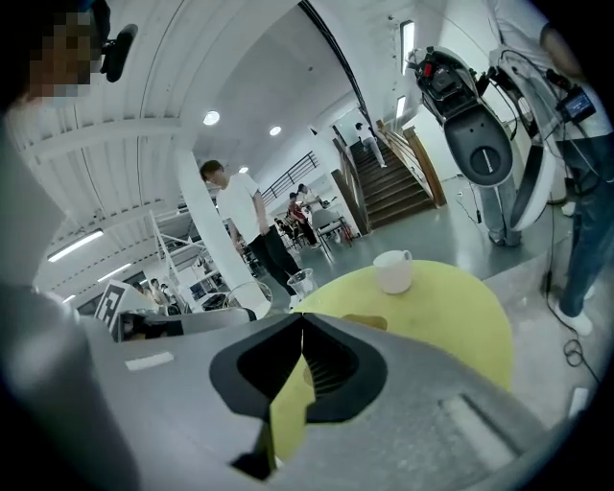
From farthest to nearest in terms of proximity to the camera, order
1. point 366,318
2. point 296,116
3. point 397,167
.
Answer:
point 296,116 > point 397,167 > point 366,318

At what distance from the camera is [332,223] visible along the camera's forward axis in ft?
7.979

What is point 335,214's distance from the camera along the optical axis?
7.284 feet

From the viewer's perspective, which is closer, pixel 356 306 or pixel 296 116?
pixel 356 306

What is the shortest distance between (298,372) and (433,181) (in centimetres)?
262.5

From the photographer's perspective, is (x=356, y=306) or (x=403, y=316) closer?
(x=403, y=316)

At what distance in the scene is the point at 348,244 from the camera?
254.2cm

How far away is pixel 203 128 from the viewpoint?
11.862 feet

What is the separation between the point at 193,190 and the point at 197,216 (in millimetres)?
336

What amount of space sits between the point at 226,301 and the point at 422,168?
3.217 meters

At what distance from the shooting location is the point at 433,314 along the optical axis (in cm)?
21.3

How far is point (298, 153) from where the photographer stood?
6.116 metres

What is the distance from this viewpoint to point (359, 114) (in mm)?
4654

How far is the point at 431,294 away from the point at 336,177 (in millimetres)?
2456

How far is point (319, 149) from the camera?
2568 millimetres

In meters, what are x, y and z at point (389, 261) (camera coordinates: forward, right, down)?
(0.328, 0.208, 0.047)

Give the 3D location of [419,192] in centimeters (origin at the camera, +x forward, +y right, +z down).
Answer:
(207.1, 197.9, -86.9)
